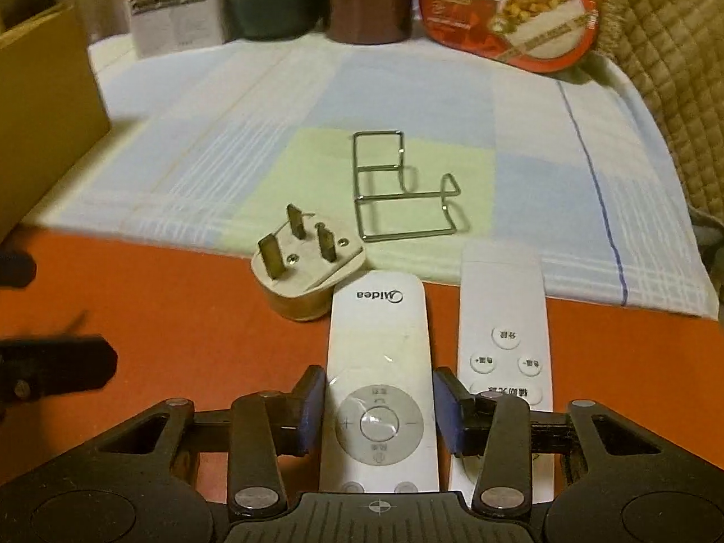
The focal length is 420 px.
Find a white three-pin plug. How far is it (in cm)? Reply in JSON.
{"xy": [307, 275], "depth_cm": 18.6}
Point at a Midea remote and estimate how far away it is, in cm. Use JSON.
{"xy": [378, 337], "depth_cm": 17.1}
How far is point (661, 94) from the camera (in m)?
0.42
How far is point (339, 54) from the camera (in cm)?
41.1
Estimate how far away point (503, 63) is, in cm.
40.2
